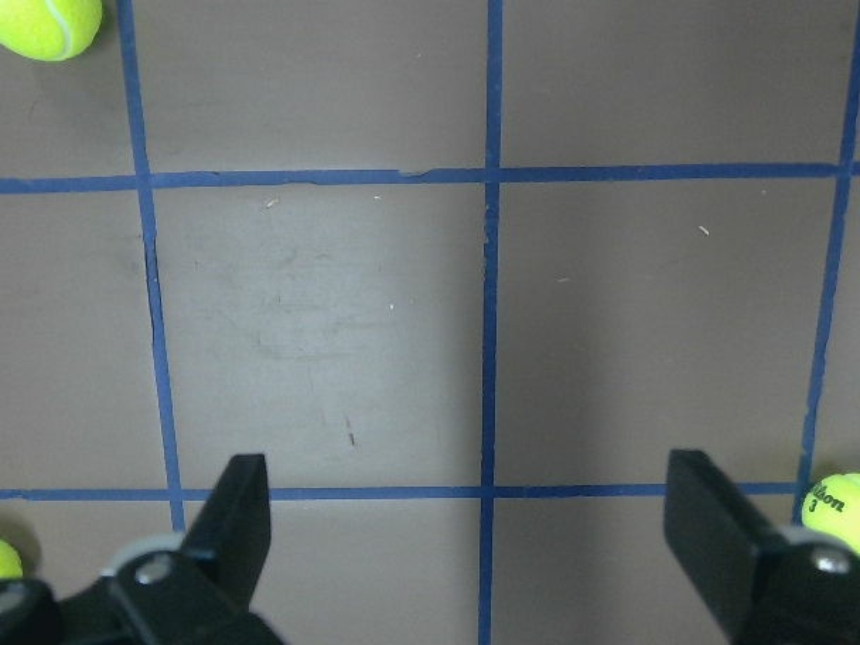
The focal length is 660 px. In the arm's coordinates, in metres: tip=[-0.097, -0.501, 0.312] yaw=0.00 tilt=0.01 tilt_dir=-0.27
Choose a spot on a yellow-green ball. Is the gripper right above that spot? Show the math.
Yellow-green ball: at (41, 12)
Spot straight below the gripper: (440, 265)
Offset right in the image: about -0.227 m
Offset up in the image: about 0.161 m
Image right, in the arm's axes = (cos(yaw), sin(yaw)) = (cos(0.00), sin(0.00)) = (1.000, 0.000)
Image up, in the arm's axes = (-sin(yaw), cos(yaw)) = (0.000, 1.000)
Move = offset right * image right + offset up * image up = -0.227 * (1.000, 0.000) + 0.161 * (0.000, 1.000) = (-0.227, 0.161) m
Target = tip + move = (-0.097, -0.501) + (-0.227, 0.161) = (-0.324, -0.340) m
Distance to move = sqrt((-0.227)^2 + 0.161^2) = 0.278 m
Lined up (within 0.02 m)? 0.278 >= 0.02, so no
